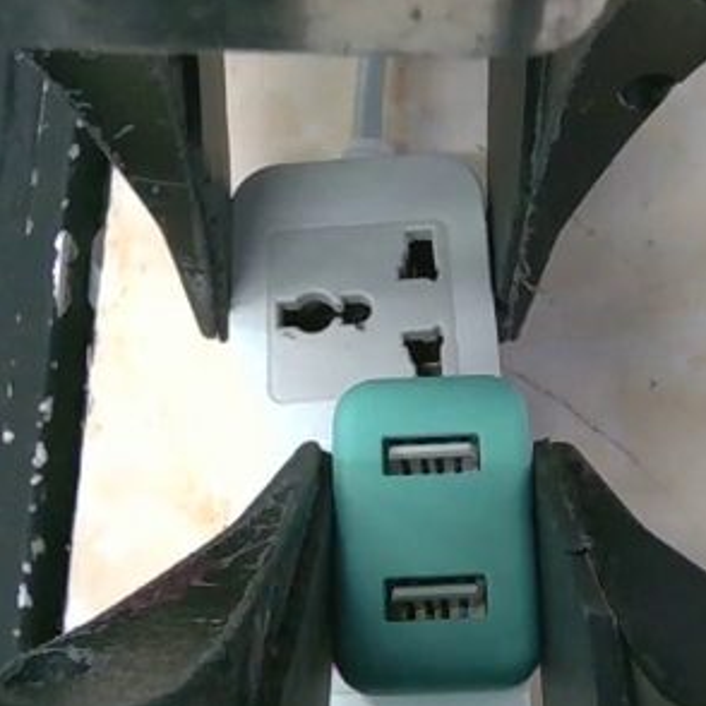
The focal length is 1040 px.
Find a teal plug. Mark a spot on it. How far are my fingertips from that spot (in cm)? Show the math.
Where the fingertips would meet: pixel (448, 468), depth: about 14.9 cm
Teal plug: pixel (435, 567), depth: about 12.6 cm
Forward = object depth - fingertip depth = 12.6 - 14.9 = -2.3 cm
Right of the fingertips: about -0.1 cm
Down from the fingertips: about 0.9 cm
Total distance = sqrt(forward^2 + right^2 + down^2) = sqrt((-2.3)^2 + (-0.1)^2 + 0.9^2) = 2.5 cm
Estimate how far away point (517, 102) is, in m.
0.16
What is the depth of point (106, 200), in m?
0.23
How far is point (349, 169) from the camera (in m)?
0.20
